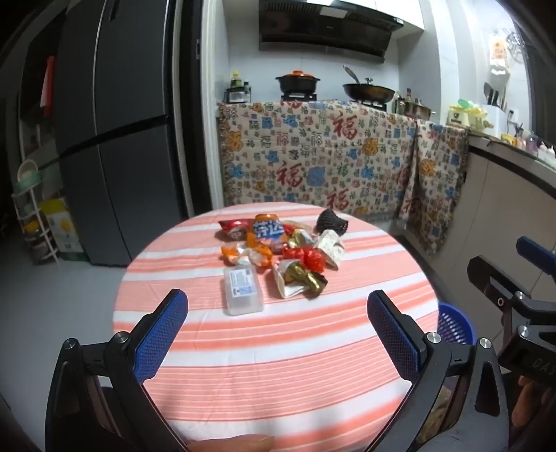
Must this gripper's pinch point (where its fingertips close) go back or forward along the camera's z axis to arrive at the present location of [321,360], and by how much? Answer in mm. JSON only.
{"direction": "forward", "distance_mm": 102}

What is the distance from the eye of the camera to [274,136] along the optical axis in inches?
29.25

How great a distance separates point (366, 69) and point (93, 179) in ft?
5.344

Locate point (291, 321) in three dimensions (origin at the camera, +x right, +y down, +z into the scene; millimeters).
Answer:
(22, 124, 287)

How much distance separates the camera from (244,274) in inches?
13.00

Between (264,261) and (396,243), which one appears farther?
(396,243)

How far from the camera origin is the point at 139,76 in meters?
0.521

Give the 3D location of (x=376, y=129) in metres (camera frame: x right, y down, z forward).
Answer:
(0.409, -0.421, 0.734)

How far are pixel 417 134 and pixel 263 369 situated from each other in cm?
101.5

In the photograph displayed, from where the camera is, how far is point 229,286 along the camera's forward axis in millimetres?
308

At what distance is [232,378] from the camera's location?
20.8cm

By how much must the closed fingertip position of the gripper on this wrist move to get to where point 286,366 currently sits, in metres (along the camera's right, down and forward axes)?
(0.014, 0.127, 0.096)

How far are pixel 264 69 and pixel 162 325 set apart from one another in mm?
1307

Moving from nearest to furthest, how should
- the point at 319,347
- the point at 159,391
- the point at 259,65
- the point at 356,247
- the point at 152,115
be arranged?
the point at 159,391
the point at 319,347
the point at 356,247
the point at 152,115
the point at 259,65

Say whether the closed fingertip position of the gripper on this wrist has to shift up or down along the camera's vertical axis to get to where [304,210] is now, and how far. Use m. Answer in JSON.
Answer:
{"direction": "up", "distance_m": 0.099}

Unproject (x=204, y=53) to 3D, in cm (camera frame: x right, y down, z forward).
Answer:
(-25.0, -62.8, 52.8)

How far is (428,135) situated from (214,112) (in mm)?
885

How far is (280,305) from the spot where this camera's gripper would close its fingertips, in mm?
196

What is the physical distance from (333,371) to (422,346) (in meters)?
0.202

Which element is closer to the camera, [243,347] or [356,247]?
[243,347]

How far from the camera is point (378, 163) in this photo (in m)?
0.817

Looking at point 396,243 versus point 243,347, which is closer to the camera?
point 243,347

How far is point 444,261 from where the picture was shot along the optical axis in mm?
726

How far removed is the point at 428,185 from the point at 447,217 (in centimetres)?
16.0

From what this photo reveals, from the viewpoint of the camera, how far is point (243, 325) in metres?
0.279

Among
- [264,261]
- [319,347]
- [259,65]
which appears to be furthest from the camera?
[259,65]

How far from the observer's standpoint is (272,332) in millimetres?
271
